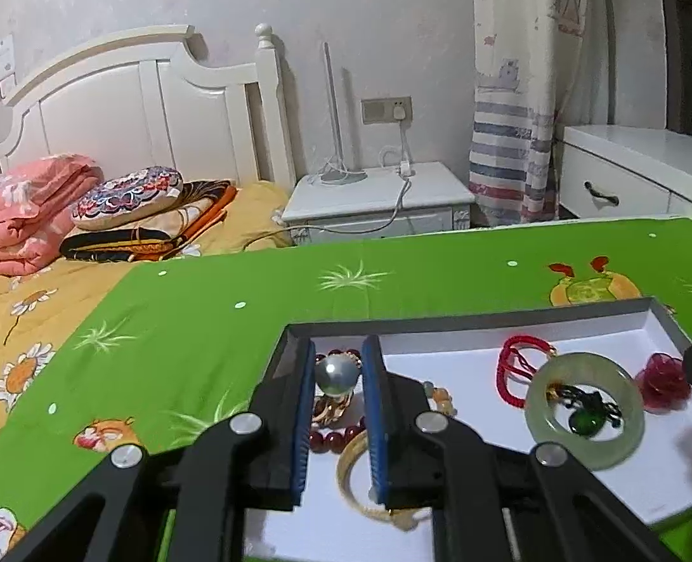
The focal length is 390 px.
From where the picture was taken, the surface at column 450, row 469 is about 6.6 cm away.
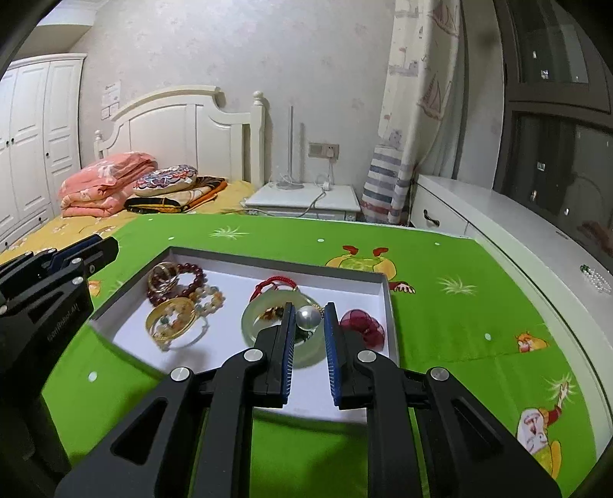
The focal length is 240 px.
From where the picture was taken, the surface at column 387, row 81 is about 86.7 cm away.
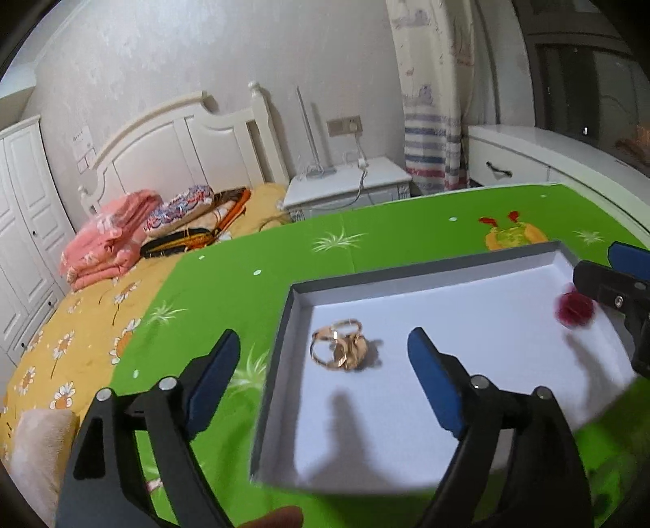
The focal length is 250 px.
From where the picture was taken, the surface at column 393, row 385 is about 15.6 cm away.
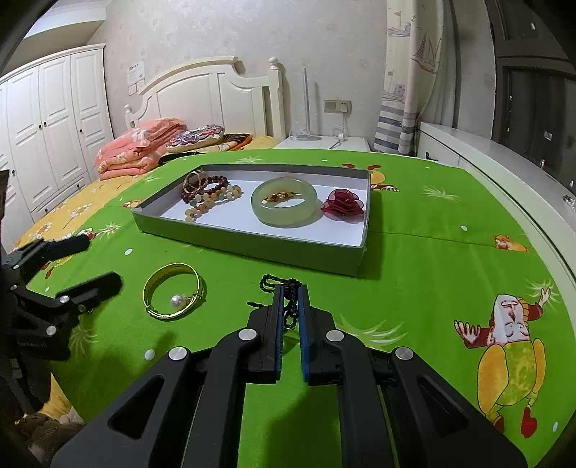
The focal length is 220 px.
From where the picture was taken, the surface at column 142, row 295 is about 17.4 cm away.
